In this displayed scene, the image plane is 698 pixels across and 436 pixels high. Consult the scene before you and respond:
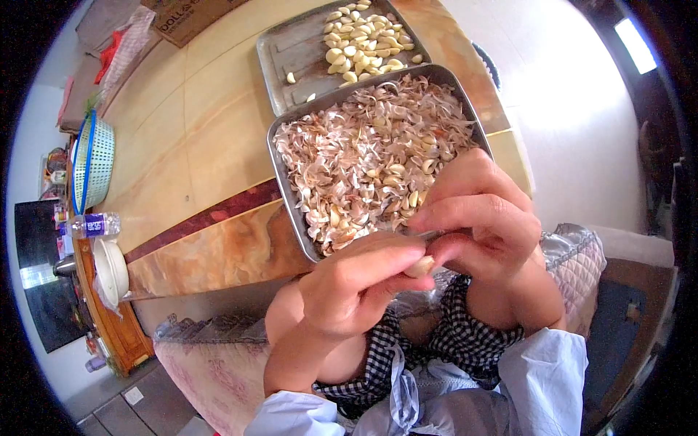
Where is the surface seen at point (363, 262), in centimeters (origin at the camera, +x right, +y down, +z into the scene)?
(0.7, 2.0, 9.4)

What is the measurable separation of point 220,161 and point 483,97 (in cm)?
42.3

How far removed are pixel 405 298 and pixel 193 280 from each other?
485 millimetres

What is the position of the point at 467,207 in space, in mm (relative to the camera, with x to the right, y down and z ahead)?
(52, -3, 89)

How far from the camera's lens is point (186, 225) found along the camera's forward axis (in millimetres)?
334

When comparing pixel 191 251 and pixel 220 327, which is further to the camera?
pixel 220 327

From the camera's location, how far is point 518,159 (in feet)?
0.837

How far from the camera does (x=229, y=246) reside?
12.70 inches

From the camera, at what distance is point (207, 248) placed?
331 millimetres

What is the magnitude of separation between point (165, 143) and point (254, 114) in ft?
0.780

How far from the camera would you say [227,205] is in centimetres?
31.9

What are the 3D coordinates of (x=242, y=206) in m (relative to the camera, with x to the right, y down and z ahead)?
(-0.162, -0.014, 0.317)

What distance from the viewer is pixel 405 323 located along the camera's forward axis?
0.450m

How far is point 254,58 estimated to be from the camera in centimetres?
29.3

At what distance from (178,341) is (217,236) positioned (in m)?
0.613

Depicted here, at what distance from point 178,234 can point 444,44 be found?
0.577 meters

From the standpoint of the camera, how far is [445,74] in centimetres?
22.6

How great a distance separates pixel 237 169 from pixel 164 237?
0.243 metres

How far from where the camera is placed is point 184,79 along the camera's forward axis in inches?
12.46
